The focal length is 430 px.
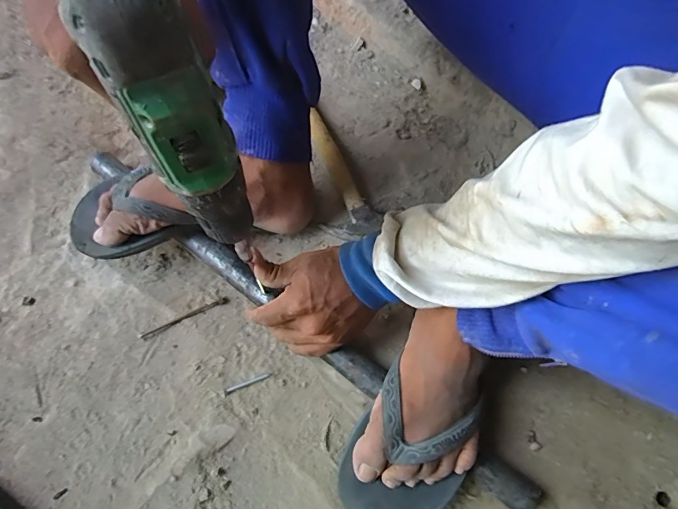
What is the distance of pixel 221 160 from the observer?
9.86 inches

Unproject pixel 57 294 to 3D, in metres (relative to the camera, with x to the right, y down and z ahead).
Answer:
(-0.316, 0.046, 0.495)

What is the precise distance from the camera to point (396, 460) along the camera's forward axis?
13.79 inches

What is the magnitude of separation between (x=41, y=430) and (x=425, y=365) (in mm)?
384

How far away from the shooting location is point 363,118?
60.3cm

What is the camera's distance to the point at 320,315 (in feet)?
1.248

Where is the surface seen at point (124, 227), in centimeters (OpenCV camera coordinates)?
(-21.5, -2.6, 44.7)

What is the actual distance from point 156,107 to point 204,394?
31.8cm

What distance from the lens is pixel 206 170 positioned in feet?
0.812

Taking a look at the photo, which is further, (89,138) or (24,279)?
(89,138)

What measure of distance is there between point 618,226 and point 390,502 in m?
0.292

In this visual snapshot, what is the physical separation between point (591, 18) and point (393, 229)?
20.2 centimetres

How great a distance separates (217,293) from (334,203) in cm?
18.0

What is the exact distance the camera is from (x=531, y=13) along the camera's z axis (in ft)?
1.126

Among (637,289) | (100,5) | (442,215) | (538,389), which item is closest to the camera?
(100,5)

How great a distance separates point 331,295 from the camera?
380 millimetres

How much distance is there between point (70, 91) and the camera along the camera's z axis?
2.007ft

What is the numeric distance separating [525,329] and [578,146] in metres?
0.145

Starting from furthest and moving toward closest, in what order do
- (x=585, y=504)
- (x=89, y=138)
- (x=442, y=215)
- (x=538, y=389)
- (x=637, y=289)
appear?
1. (x=89, y=138)
2. (x=538, y=389)
3. (x=585, y=504)
4. (x=442, y=215)
5. (x=637, y=289)

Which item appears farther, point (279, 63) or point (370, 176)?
point (370, 176)

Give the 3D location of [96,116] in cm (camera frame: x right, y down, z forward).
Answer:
(-32.2, -18.1, 60.3)

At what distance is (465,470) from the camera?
0.362 m

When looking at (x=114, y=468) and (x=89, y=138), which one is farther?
(x=89, y=138)
